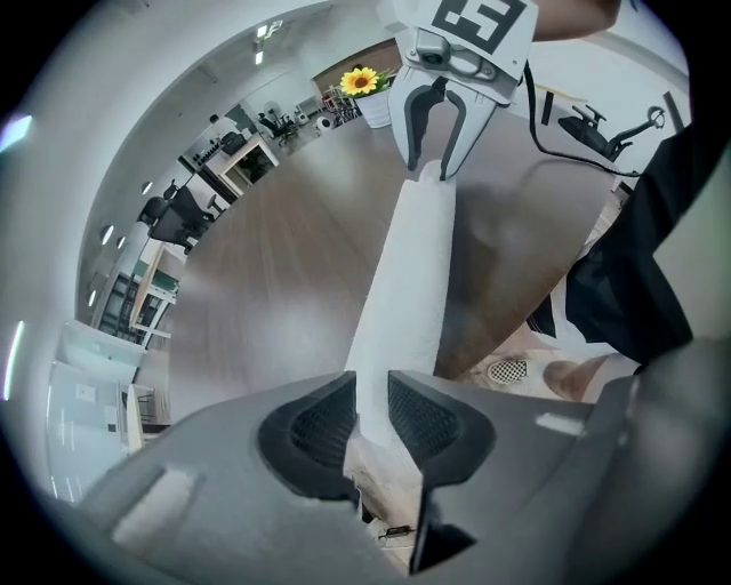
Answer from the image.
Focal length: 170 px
Question: I'd like the distance from the camera to the towel at 410,264.
Answer: 148 mm

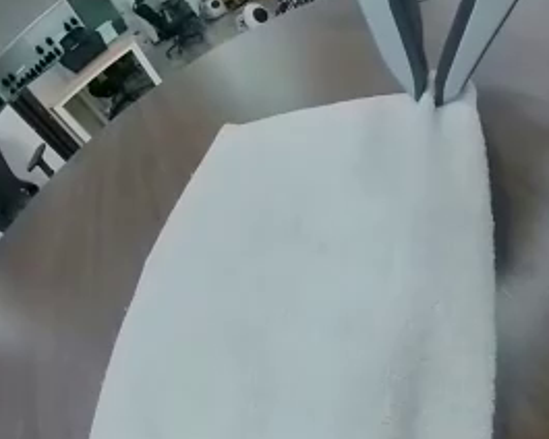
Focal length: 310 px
Question: I'd like the distance from the camera to pixel 266,247.
Answer: 187 mm

